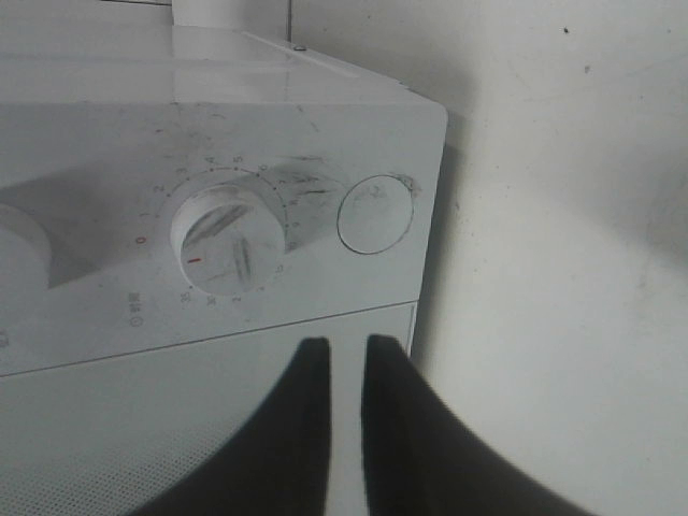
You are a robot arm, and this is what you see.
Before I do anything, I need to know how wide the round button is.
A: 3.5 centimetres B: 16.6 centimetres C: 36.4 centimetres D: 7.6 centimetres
A
